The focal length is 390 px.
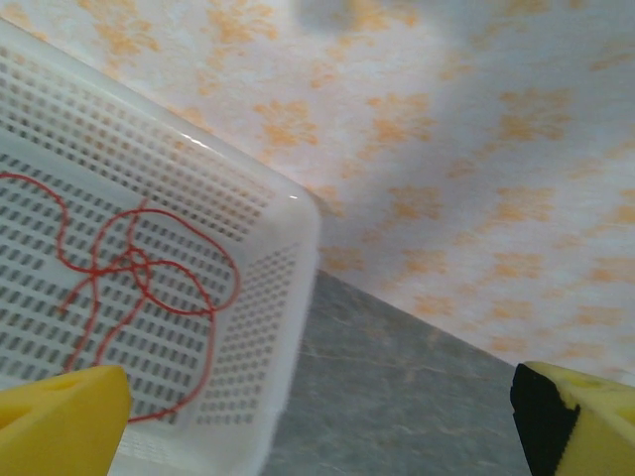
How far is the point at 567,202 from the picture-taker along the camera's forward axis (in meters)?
0.337

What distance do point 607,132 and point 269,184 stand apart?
0.893ft

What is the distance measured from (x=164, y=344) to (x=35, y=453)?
0.297 meters

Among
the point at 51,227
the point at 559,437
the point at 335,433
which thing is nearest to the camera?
the point at 559,437

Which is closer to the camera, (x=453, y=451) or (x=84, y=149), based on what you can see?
(x=84, y=149)

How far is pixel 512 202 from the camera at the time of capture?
0.349m

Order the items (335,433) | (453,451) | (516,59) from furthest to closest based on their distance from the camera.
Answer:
(453,451), (335,433), (516,59)

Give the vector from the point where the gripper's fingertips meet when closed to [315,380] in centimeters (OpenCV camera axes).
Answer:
(0.1, 11.5, 31.9)

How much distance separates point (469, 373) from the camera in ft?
1.761

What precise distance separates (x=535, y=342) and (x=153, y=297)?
1.623 ft

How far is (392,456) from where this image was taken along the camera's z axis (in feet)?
1.375

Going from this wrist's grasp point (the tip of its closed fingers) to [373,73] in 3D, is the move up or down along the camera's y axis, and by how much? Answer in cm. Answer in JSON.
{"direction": "up", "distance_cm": 15.4}

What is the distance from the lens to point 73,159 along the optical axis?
36.9cm

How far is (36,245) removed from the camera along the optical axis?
12.97 inches

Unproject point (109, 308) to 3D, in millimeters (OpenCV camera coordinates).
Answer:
(-176, 61, 336)

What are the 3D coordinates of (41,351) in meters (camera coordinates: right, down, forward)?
(-0.210, 0.087, 0.299)

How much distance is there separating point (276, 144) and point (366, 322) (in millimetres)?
253

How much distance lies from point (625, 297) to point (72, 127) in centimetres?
58.4

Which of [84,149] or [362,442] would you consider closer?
[84,149]

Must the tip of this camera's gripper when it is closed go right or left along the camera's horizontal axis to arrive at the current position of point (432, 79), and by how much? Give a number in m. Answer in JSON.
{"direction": "right", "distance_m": 0.083}

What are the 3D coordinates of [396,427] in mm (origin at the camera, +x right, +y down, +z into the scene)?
(94, 213, 438)

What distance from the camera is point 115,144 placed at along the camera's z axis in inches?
13.88

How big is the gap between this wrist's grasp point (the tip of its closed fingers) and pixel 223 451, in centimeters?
21.7

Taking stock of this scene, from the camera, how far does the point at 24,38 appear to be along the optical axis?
11.90 inches

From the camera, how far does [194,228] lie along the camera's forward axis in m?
0.408

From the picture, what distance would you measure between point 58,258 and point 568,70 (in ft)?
1.355

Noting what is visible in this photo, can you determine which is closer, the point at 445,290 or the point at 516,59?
the point at 516,59
